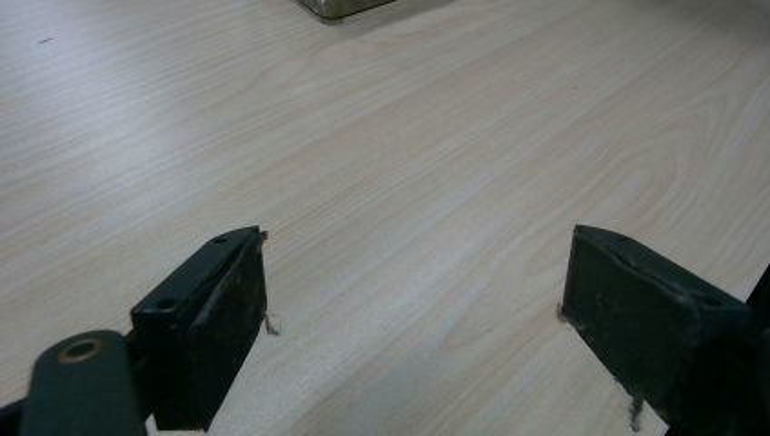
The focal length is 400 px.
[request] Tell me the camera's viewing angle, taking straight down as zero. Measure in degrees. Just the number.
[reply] 39
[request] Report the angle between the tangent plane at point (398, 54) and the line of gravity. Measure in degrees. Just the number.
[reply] 90
